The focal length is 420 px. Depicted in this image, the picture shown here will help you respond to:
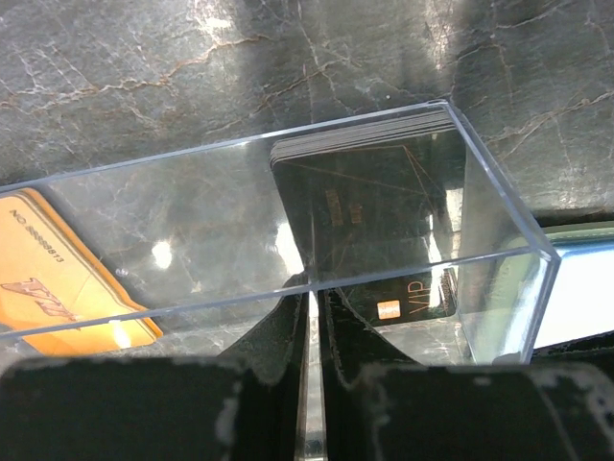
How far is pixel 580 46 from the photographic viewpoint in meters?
0.108

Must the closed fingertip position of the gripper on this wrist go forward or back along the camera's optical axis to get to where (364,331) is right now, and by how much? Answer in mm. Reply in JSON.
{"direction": "back", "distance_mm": 56}

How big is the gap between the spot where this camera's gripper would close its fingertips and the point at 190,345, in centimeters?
8.7

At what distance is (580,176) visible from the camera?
0.450 feet

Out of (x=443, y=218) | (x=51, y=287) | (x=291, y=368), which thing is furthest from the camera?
(x=51, y=287)

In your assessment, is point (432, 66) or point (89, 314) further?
point (89, 314)

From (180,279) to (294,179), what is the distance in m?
0.069

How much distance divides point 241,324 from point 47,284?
0.080 m

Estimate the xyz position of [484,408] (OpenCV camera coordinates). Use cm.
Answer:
(1.3, 1.3, 3.1)

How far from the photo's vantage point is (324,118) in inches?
4.84

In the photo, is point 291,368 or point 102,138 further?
point 102,138

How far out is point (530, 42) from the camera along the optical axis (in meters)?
0.108

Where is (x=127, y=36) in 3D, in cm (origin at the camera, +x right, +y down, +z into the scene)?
(-4.6, -5.0, 10.7)

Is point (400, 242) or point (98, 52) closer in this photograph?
point (98, 52)

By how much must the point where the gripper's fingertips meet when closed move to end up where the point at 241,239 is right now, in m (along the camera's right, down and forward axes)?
(-0.027, -0.016, 0.006)

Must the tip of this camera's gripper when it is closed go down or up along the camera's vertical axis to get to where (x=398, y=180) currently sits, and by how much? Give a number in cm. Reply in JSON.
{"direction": "up", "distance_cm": 3.5}

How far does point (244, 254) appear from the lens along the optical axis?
16.0cm

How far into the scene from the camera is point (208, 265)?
6.47 inches

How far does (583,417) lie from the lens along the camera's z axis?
0.030 metres

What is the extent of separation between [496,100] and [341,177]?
5.1cm

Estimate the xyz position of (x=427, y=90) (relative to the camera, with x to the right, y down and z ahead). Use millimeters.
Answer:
(34, -40, 117)

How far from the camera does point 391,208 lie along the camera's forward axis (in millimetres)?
137

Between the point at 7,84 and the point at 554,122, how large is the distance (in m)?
0.158

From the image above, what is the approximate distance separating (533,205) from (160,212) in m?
0.133

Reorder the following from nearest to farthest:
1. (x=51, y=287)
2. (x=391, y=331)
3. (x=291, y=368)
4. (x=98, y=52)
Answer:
(x=291, y=368)
(x=98, y=52)
(x=51, y=287)
(x=391, y=331)

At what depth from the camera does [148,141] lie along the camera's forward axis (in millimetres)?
128

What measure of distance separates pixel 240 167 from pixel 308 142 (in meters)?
0.024
